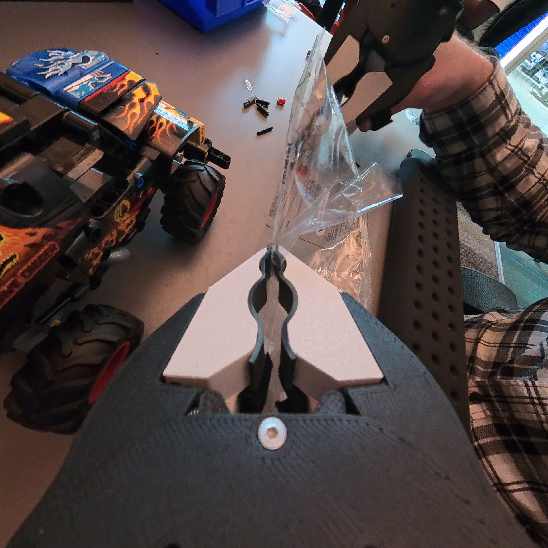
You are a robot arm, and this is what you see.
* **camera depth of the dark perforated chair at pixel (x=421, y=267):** 24.4 centimetres
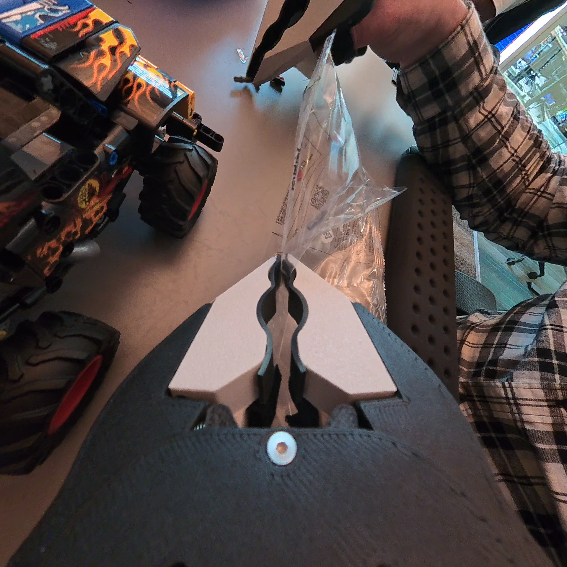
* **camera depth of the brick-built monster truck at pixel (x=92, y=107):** 7.6 centimetres
